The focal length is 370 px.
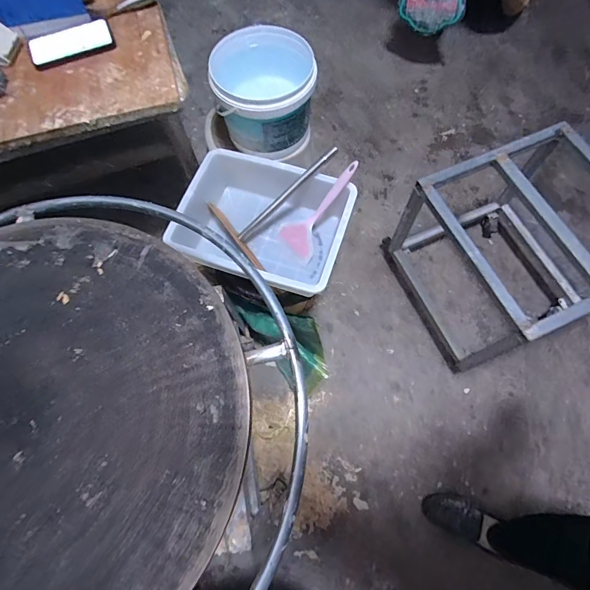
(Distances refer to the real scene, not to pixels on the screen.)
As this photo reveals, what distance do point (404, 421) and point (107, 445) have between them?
0.758 metres

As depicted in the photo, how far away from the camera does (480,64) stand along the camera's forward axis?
1453 mm

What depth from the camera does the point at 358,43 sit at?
151.8 cm

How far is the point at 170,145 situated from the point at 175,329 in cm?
59.6

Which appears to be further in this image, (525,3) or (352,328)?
(525,3)

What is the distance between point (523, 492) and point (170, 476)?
35.92 inches

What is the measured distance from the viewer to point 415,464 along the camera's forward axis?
0.948m

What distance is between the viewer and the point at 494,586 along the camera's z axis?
832 millimetres

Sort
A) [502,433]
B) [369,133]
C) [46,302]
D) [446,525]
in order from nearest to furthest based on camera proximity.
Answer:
[46,302], [446,525], [502,433], [369,133]

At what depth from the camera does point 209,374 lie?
0.477m

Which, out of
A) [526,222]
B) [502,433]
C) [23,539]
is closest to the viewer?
[23,539]

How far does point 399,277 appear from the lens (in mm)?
1120

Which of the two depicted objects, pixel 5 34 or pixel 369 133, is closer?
pixel 5 34

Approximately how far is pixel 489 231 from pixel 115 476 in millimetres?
1183

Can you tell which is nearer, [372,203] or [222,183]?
[222,183]

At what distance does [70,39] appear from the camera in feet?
2.376

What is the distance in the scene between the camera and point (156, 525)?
41.8cm

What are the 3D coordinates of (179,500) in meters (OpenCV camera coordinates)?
(-0.132, 0.237, 0.426)

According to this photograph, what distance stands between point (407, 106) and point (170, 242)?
3.647 feet

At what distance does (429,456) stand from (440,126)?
1.139 metres

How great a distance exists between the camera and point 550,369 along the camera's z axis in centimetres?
102.9

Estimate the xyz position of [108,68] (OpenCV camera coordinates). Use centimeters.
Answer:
(-35.9, -43.6, 71.4)

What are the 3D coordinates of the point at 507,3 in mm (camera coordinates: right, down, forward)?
(791, -1084, 1380)
